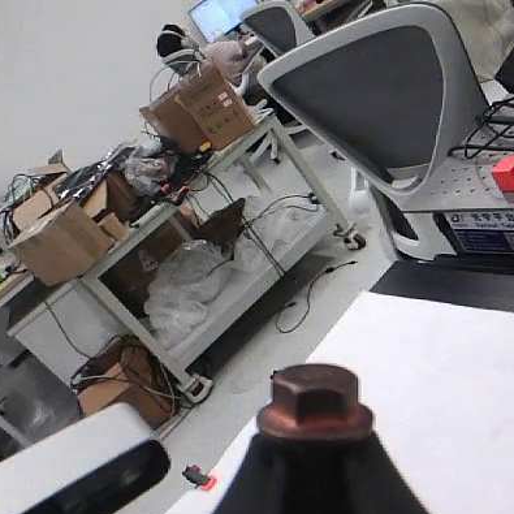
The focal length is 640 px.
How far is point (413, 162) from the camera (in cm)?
129.0
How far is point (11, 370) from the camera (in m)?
3.219
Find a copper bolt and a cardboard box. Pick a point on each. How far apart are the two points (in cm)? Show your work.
Copper bolt: pixel (312, 406), depth ≈ 9.8 cm
Cardboard box: pixel (64, 243), depth ≈ 193.3 cm
Difference in the image plane ≈ 75.8 cm
Depth difference = 193.3 − 9.8 = 183.5 cm
Total distance = √(difference in the image plane² + depth difference²) = √(75.8² + 183.5²) = 198.5 cm
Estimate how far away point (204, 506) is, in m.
0.688
